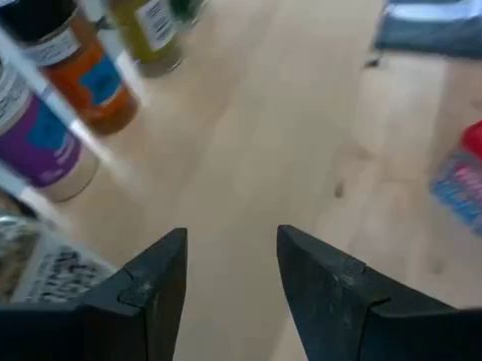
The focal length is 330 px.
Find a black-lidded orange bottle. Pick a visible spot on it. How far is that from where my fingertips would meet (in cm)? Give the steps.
Where the fingertips would meet: at (229, 240), depth ≈ 11.0 cm
Black-lidded orange bottle: at (50, 29), depth ≈ 17.2 cm
Ahead = object depth − fingertip depth = 17.2 − 11.0 = 6.2 cm
Right of the fingertips ≈ -8.9 cm
Down from the fingertips ≈ -10.1 cm
Straight-line distance = √(ahead² + right² + down²) = √(6.2² + (-8.9)² + (-10.1)²) = 14.8 cm
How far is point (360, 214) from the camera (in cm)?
30.9
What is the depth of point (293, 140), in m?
0.197
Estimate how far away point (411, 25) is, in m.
0.398
